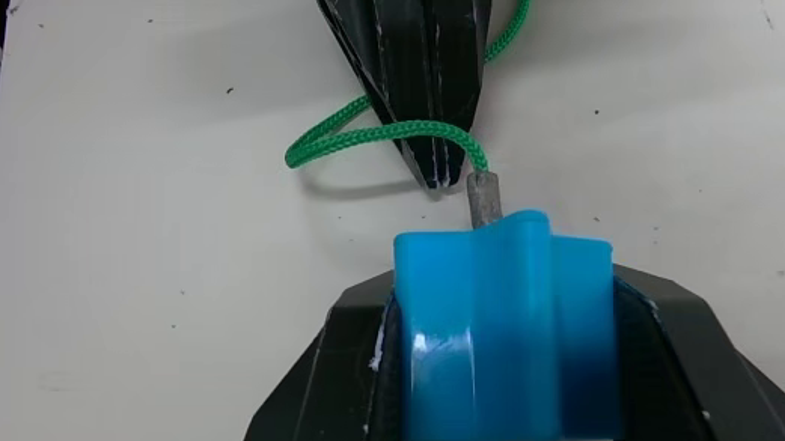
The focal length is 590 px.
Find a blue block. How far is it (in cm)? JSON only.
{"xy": [507, 300], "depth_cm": 7.7}
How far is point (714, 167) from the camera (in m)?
0.11
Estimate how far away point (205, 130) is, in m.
0.12
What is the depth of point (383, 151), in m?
0.12
